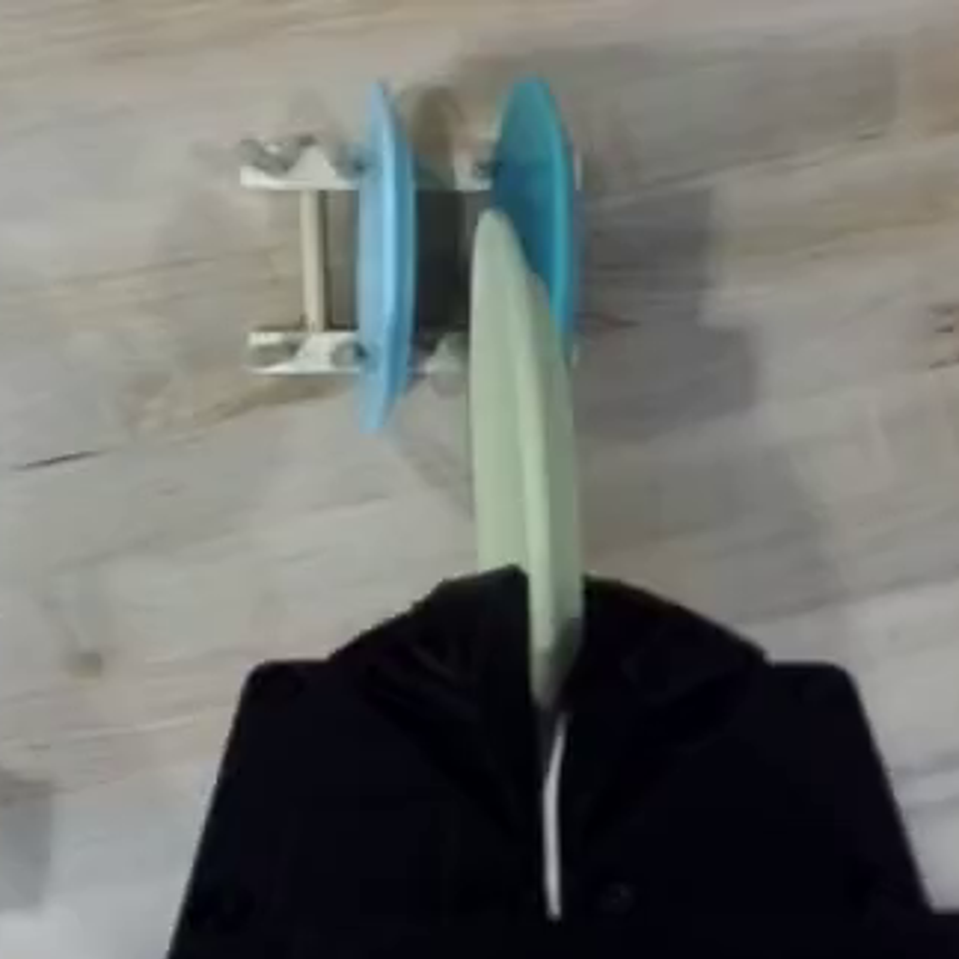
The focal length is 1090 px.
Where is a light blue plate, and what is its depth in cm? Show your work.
Location: (384, 268)
Edge pixels: (382, 429), (390, 96)
Apparent size = √((390 − 382)² + (429 − 96)²) = 333 px
Actual size ≈ 10.1 cm
Depth = focal length × actual size ÷ apparent size = 1090 × 10.1 ÷ 333 = 33.1 cm
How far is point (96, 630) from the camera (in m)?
0.445
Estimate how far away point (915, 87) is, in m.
0.427
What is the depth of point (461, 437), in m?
0.439
